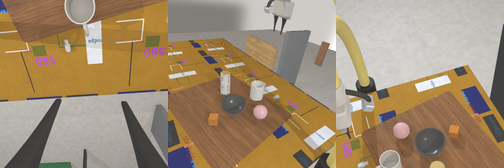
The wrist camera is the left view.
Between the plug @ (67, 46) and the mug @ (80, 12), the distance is 11 centimeters.
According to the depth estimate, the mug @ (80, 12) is 38 centimeters from the camera.
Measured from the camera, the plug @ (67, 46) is 42 centimeters away.
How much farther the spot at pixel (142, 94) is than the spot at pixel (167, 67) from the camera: 96 centimeters.
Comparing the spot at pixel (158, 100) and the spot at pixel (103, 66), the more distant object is the spot at pixel (158, 100).
